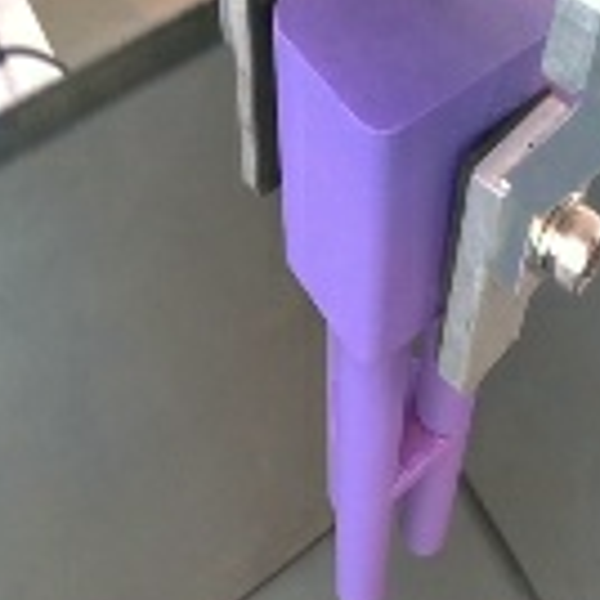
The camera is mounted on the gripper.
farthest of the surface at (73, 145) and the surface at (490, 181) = the surface at (73, 145)
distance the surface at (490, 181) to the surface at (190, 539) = 290 millimetres
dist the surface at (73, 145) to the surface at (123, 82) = 36 millimetres
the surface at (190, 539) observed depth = 374 millimetres
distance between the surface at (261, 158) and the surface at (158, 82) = 213 millimetres
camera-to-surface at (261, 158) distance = 155 millimetres
